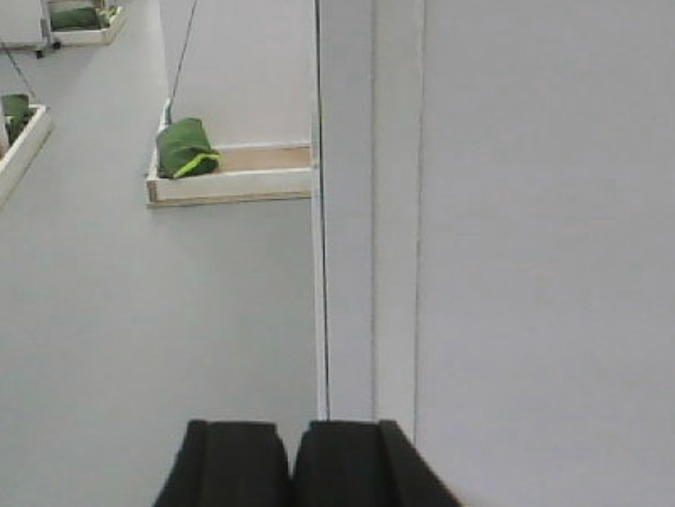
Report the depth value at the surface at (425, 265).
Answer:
About 21.3 inches.
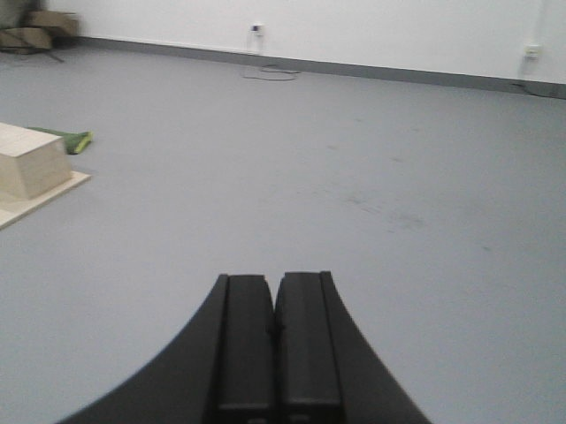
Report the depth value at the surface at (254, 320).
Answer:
About 5.1 inches.
